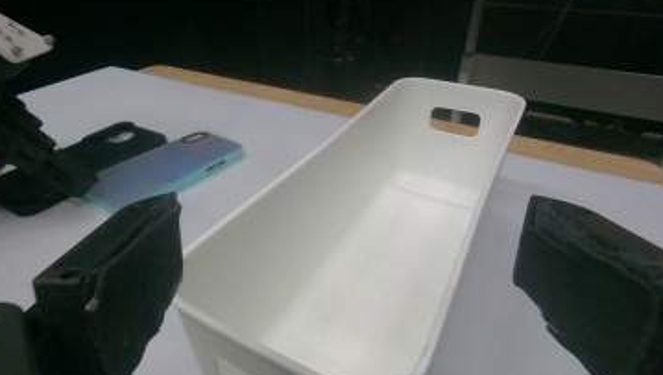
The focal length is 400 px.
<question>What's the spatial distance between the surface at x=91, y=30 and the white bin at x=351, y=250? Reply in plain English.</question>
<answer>Best guess: 138.2 centimetres.</answer>
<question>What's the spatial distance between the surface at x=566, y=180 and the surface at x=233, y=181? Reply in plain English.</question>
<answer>Best guess: 31.6 centimetres.</answer>
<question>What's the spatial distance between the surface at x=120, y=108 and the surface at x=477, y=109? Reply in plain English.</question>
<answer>Best guess: 44.8 centimetres.</answer>
